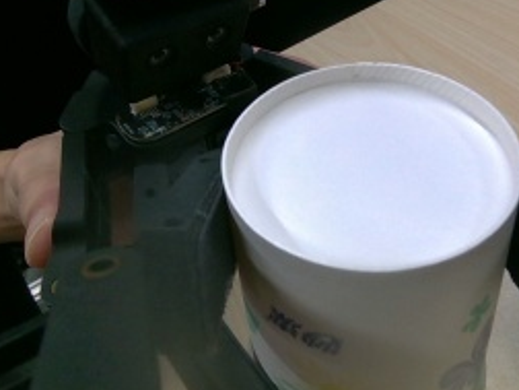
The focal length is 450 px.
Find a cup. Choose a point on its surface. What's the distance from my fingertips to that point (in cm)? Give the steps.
Where the fingertips would meet: pixel (362, 176), depth ≈ 11.2 cm
Cup: pixel (373, 157), depth ≈ 8.2 cm
Forward = object depth - fingertip depth = 8.2 - 11.2 = -3.0 cm
Right of the fingertips ≈ 0.0 cm
Down from the fingertips ≈ -0.5 cm
Total distance = √(forward² + right² + down²) = √((-3.0)² + 0.0² + (-0.5)²) = 3.0 cm
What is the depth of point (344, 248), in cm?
7.1
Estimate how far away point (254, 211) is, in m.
0.07
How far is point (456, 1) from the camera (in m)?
0.44
